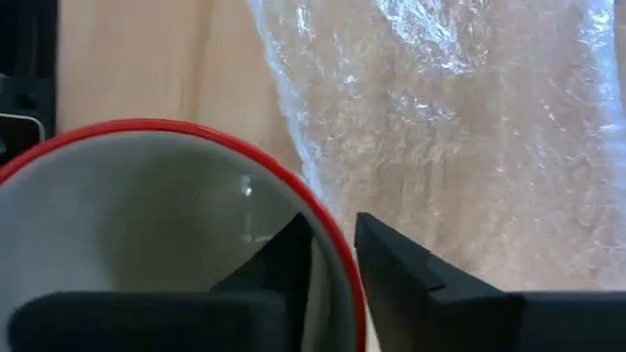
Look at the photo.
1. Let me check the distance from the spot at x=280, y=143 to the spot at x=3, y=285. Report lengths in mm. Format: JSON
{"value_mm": 108}
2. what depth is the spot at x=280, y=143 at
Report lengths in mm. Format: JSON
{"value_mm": 146}
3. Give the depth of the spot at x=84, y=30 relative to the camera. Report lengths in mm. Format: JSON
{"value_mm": 134}
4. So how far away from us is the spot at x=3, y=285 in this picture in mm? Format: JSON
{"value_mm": 101}
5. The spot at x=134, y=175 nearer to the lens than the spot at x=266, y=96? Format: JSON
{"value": true}
